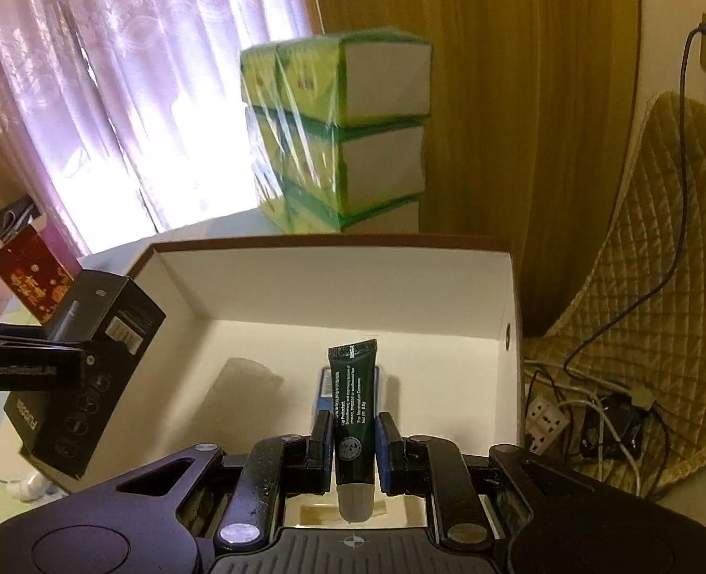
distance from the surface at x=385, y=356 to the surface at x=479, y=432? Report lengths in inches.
~4.3 in.
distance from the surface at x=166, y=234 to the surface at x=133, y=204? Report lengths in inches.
~38.3 in.
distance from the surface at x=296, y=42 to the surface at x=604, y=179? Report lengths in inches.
~22.7 in.
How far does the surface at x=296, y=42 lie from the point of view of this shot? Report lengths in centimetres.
~31.8 cm.
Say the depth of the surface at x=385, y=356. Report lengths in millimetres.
~346 mm.
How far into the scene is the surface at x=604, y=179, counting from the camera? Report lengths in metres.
~0.588 m.
